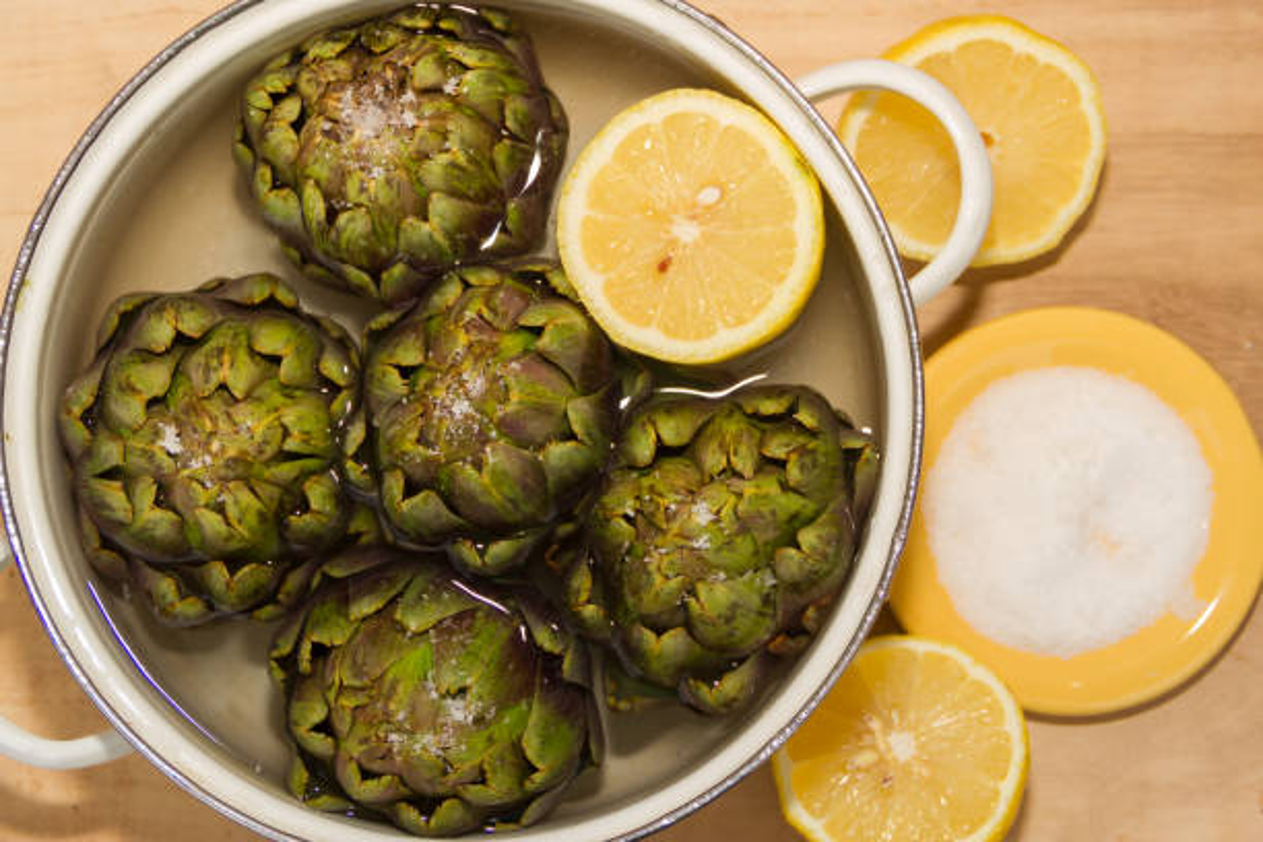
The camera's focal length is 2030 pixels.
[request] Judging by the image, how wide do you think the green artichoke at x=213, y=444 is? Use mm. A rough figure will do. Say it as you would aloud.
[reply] seventy-one millimetres
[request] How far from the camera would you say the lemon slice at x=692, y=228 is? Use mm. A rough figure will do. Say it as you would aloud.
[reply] five hundred two millimetres
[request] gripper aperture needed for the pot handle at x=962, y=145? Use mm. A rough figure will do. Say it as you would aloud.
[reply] fifty-four millimetres
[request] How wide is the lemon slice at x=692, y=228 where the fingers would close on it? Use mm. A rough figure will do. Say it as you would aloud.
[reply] sixty-six millimetres
